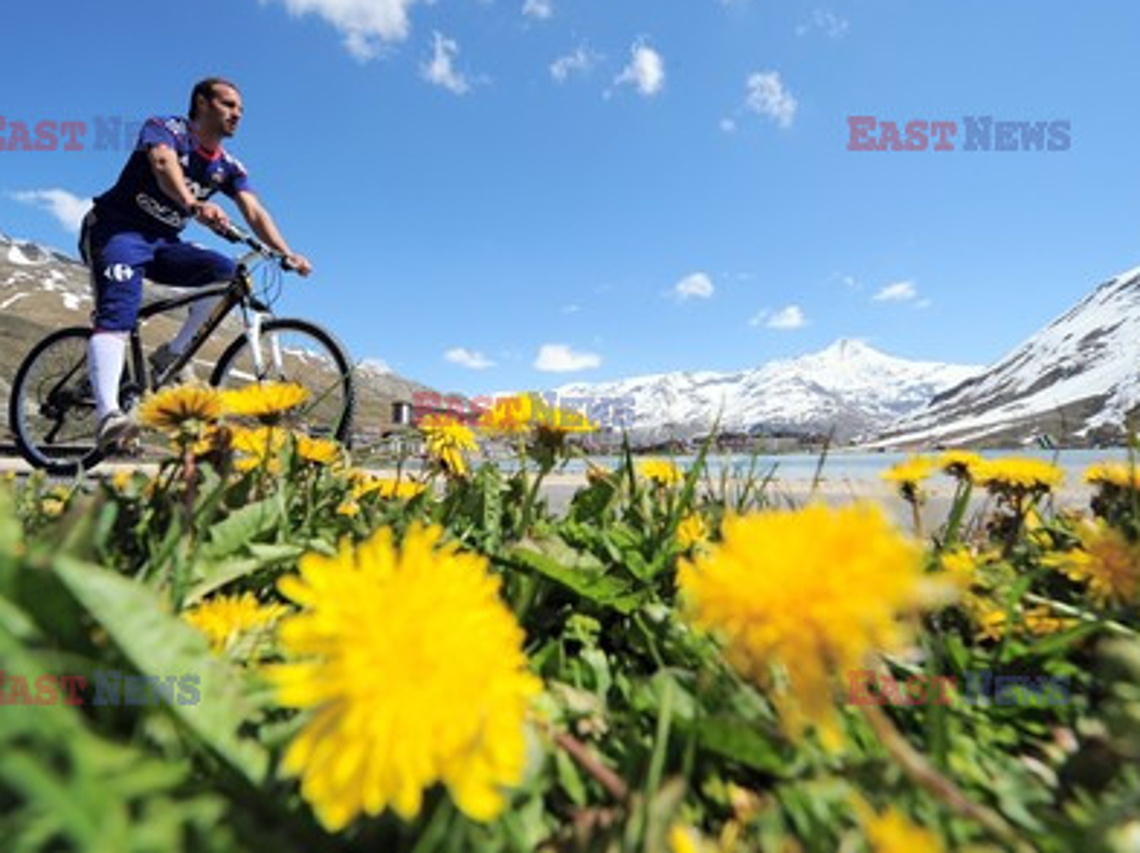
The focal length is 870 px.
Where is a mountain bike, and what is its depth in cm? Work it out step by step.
Pixel: (236, 367)
Opposite edges: (10, 407), (335, 338)
Size in the image = sqrt((335 - 10)**2 + (407 - 338)**2) = 332 px
Physical size ~ 178.4 cm
Depth = focal length * physical size / size in the image = 870 * 178.4 / 332 = 467.5 cm
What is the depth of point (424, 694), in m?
0.911
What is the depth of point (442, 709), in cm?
90.8
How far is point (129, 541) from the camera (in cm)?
128.9
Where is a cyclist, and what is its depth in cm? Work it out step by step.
Pixel: (155, 242)
Opposite edges: (100, 448), (224, 79)
Size in the image = sqrt((224 - 100)**2 + (448 - 79)**2) = 389 px
Physical size ~ 161.2 cm
Depth = focal length * physical size / size in the image = 870 * 161.2 / 389 = 360.5 cm
